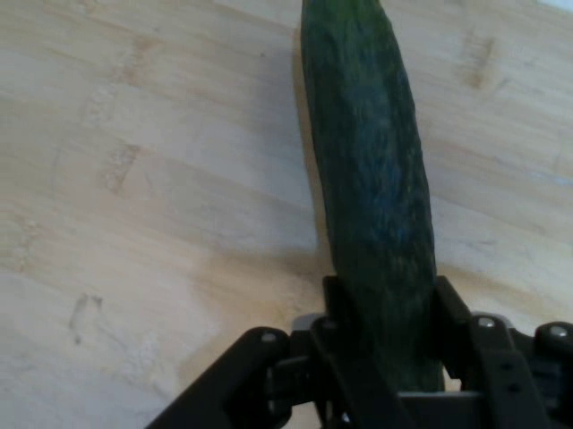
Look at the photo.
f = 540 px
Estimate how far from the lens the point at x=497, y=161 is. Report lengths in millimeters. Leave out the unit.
242

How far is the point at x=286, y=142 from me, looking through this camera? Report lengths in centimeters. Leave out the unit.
25.2

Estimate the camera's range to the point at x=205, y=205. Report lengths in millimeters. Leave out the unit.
251

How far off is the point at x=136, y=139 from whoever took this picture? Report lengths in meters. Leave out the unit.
0.259

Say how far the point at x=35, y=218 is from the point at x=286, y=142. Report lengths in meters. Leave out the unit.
0.124

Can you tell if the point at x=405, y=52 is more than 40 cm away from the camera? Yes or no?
no

